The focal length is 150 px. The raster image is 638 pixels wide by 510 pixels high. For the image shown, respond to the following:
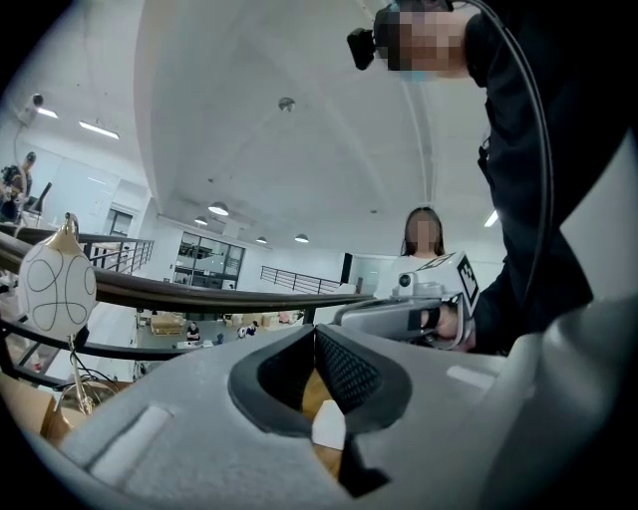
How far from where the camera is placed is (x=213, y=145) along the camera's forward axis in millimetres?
2655

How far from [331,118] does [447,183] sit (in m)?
2.84

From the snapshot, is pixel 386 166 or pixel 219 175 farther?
pixel 219 175

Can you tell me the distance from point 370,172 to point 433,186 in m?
1.47

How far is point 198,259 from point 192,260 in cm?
29.0

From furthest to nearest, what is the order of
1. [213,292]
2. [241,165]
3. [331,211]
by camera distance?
1. [331,211]
2. [241,165]
3. [213,292]

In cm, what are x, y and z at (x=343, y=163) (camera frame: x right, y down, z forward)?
(59.6, -200.4, 304.5)

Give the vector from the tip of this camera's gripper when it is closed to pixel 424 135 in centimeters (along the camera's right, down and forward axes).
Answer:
(169.6, -192.4, 161.4)

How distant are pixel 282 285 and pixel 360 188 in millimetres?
5644

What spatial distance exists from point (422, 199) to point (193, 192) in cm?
779.6

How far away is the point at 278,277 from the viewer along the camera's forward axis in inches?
294.96

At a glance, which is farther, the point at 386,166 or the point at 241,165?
the point at 241,165

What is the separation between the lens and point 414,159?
7.950 ft

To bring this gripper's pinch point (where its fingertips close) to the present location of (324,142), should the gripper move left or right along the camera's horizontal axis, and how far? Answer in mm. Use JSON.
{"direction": "right", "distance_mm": 146}

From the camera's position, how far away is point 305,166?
332.6cm

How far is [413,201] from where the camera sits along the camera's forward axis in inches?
148.77

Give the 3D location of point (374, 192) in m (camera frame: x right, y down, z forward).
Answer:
(1.590, -1.683, 3.848)

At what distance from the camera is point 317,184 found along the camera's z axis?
12.976ft

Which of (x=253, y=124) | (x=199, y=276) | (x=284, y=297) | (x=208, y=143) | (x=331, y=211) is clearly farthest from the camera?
(x=199, y=276)

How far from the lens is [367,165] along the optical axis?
2.96m

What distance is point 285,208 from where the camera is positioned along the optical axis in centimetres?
554.6

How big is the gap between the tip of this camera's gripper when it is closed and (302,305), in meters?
0.75

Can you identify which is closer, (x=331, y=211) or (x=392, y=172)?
(x=392, y=172)

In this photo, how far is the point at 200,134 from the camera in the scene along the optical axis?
89.21 inches

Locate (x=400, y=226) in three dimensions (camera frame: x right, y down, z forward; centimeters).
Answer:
(291.9, -94.5, 483.8)

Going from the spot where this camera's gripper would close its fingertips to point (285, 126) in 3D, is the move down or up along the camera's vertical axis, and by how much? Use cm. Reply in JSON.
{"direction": "up", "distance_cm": 239.2}

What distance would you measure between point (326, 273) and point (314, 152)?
4869mm
